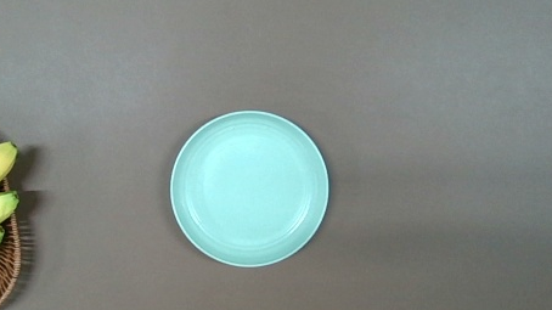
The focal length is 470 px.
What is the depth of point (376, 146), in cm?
60.6
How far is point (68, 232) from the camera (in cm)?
63.1
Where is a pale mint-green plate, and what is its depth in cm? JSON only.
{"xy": [248, 187], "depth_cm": 61.3}
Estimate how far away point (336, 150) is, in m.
0.61
